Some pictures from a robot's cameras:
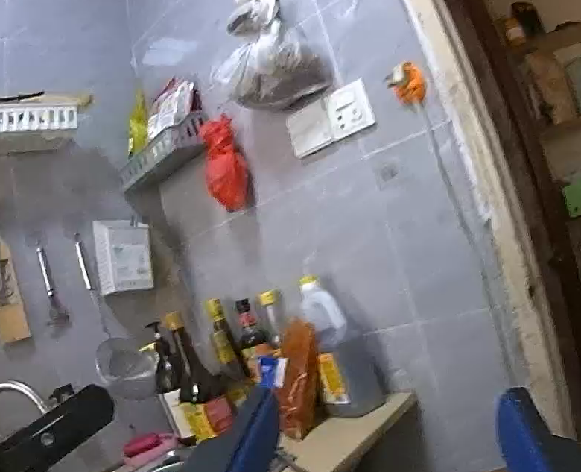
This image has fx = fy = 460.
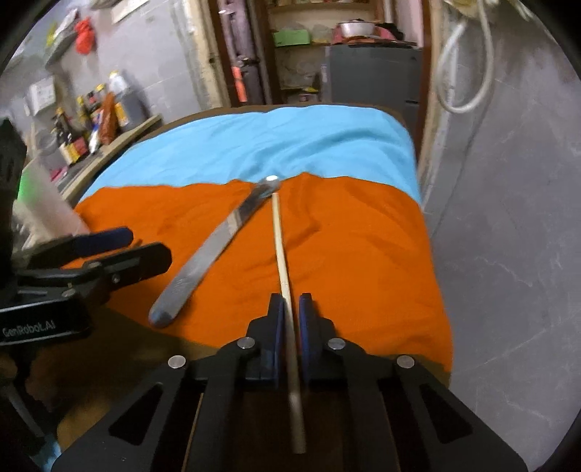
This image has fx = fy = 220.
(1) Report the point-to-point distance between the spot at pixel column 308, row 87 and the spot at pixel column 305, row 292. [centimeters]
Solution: 183.9 centimeters
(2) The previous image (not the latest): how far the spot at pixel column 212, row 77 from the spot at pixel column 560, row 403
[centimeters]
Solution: 94.9 centimeters
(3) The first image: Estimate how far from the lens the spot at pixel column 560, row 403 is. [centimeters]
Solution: 61.1 centimeters
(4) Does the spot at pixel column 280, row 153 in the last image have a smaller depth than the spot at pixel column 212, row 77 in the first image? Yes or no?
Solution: Yes
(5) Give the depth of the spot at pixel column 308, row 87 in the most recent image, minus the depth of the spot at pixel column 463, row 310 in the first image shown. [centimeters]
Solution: 77.4 centimeters
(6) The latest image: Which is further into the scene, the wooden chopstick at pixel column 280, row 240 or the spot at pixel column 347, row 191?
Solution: The spot at pixel column 347, row 191
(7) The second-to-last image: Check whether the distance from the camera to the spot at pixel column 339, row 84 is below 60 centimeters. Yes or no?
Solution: No
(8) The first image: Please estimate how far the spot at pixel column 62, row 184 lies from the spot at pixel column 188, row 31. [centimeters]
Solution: 45.6 centimeters
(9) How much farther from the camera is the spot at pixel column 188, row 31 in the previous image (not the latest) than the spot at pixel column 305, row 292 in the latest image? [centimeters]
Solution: 89.0 centimeters
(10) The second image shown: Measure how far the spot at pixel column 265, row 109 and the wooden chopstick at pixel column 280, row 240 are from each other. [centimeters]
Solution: 24.7 centimeters
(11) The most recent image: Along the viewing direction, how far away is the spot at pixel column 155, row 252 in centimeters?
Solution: 11.1 centimeters
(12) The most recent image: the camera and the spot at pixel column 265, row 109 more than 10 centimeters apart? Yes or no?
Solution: Yes
